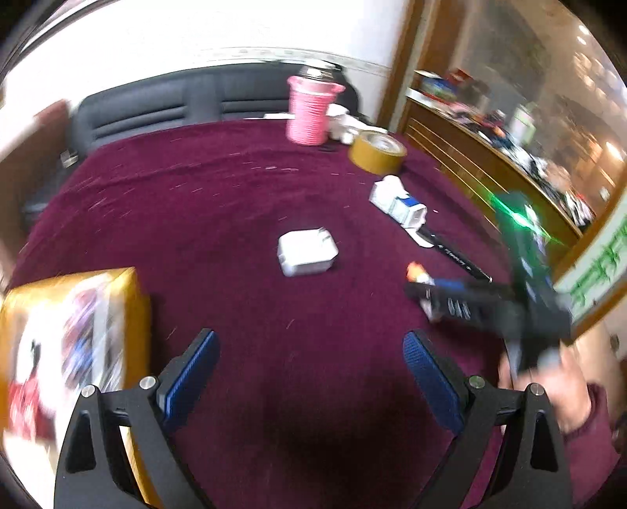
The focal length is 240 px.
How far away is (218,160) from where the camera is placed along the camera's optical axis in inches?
14.92

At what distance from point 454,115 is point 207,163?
1.244 m

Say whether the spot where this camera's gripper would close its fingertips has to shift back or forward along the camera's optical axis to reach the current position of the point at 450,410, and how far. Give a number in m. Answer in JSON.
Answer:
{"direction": "back", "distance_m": 0.070}

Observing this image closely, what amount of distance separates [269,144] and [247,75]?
1051mm

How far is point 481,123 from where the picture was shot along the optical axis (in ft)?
2.542

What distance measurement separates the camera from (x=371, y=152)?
41.2 centimetres

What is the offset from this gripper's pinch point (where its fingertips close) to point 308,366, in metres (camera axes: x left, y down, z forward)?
(0.003, 0.053, 0.061)

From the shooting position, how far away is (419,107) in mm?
1052

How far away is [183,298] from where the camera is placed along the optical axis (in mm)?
210

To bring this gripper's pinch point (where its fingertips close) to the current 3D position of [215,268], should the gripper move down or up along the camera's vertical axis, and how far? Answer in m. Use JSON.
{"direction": "up", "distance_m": 0.029}

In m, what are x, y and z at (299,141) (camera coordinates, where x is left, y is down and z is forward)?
(0.027, -0.256, 0.462)

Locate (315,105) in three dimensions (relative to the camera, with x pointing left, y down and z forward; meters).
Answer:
(-0.006, -0.307, 0.397)

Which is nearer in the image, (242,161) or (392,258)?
(392,258)

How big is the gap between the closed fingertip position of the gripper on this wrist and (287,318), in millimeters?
92

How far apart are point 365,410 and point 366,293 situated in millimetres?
123

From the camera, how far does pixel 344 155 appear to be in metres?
0.465

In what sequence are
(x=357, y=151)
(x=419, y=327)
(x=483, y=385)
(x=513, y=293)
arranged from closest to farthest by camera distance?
(x=483, y=385) → (x=513, y=293) → (x=419, y=327) → (x=357, y=151)

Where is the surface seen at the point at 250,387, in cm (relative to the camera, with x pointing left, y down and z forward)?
(5.0, 10.0, 17.1)

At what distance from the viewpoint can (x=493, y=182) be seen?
0.746 m

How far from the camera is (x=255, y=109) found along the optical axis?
1146 millimetres

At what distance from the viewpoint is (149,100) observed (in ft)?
2.840

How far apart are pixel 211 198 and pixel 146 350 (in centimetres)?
22.4

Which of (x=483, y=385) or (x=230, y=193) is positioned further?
(x=230, y=193)

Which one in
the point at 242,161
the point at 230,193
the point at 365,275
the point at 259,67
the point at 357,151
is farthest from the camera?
the point at 259,67

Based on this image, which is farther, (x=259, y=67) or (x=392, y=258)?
(x=259, y=67)

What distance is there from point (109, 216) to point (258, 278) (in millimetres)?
263

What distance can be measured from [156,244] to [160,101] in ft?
4.170
